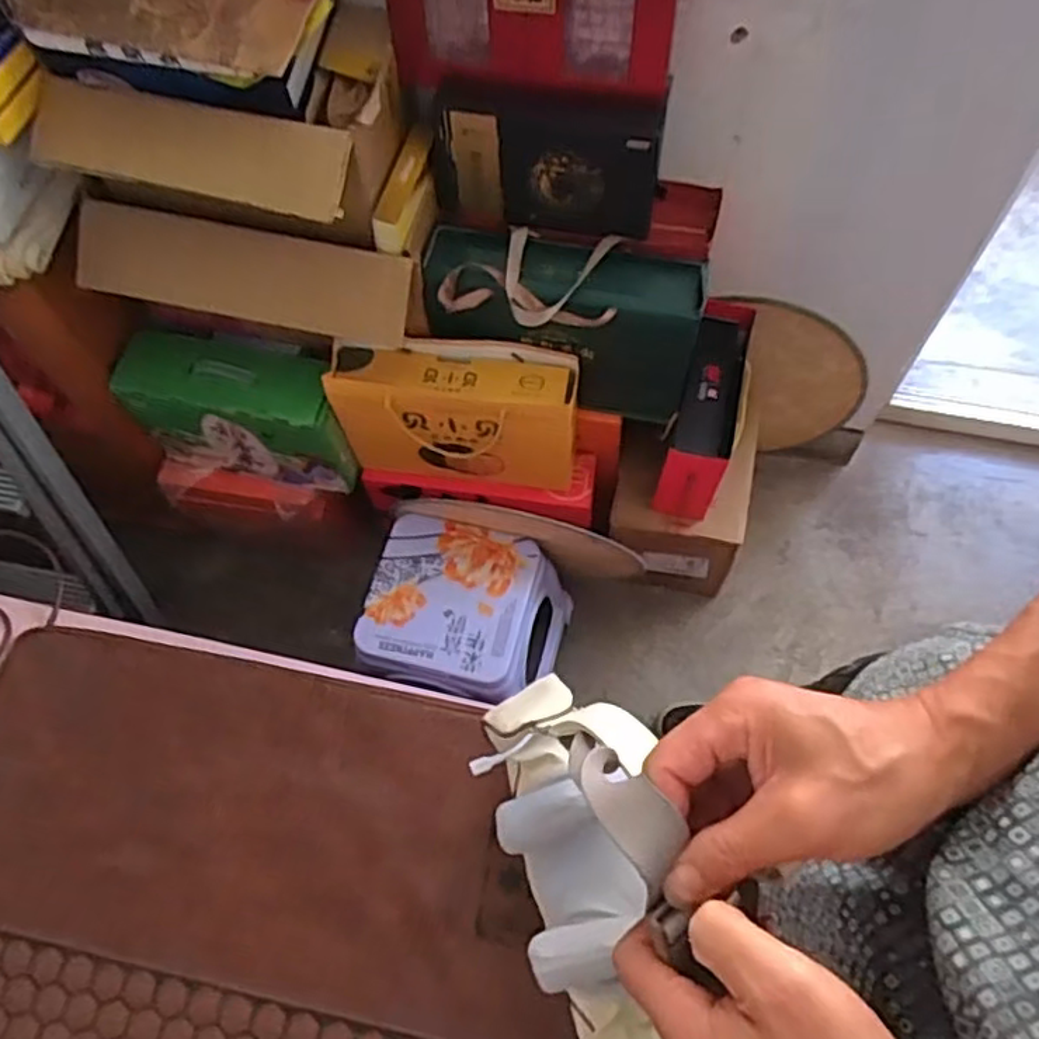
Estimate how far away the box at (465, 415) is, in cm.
122.1
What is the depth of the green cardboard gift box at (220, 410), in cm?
127.3
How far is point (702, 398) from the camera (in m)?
1.247
